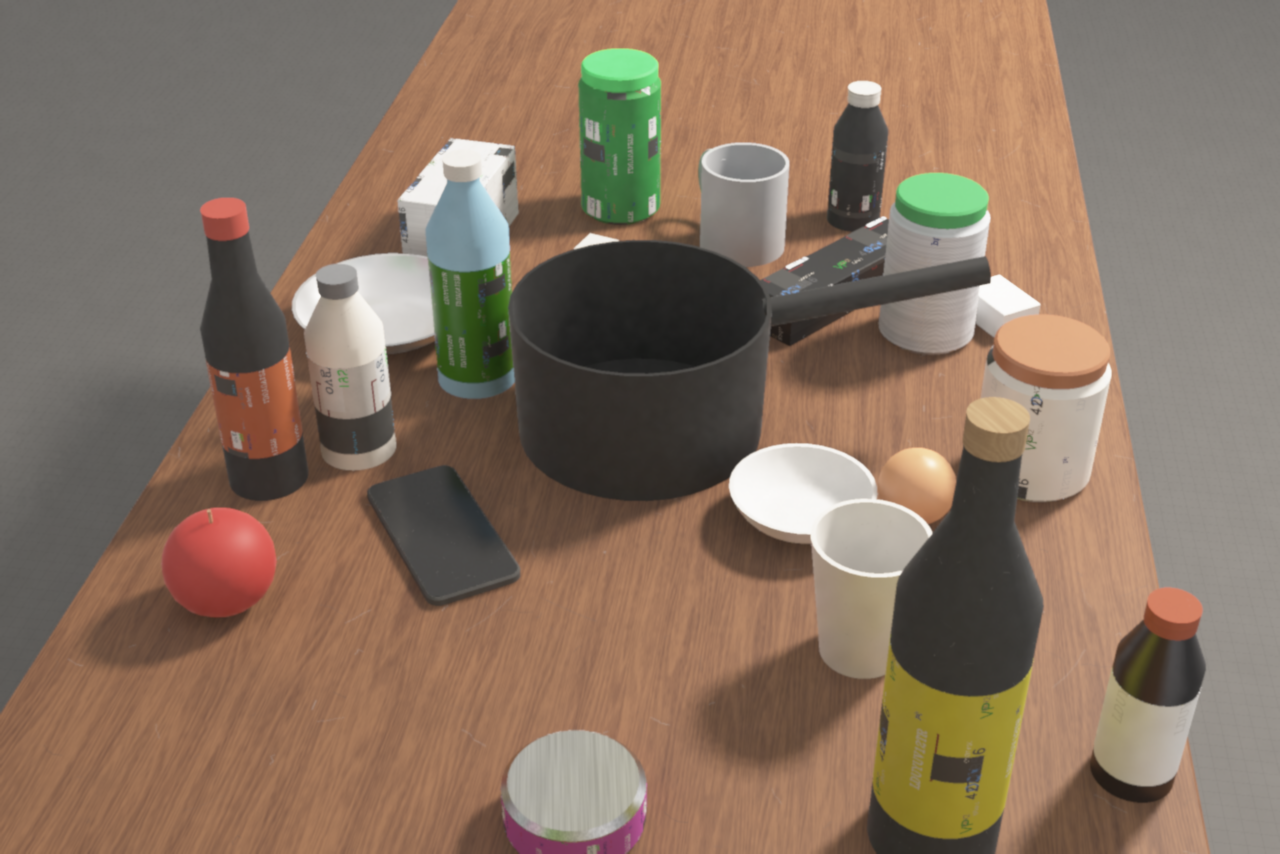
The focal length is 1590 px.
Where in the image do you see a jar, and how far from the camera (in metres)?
[928, 238], 1.290 metres

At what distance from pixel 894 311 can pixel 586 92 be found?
36.6cm

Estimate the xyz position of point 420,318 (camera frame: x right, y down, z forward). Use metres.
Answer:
(-0.194, -0.096, 1.400)

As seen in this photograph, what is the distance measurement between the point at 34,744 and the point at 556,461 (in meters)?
0.415

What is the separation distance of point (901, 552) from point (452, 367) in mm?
431

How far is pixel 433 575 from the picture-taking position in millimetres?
1113

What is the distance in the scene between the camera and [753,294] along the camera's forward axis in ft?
4.085

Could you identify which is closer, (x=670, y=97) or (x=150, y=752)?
(x=150, y=752)

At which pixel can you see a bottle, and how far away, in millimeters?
(470, 283), 1242 millimeters

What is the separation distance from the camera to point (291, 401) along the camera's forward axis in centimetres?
116.7

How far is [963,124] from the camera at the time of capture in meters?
1.737

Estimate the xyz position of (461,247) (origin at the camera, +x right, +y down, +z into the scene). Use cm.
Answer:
(-13.8, -13.8, 122.4)

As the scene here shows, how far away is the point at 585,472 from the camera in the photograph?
1.189m

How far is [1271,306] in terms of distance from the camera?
293.3 centimetres

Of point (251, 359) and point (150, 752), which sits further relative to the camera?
point (251, 359)

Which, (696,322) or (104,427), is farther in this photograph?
(104,427)

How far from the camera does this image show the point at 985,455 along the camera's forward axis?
2.492 feet

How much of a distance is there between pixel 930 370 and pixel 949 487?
0.717ft

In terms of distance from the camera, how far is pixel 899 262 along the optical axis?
1320 mm
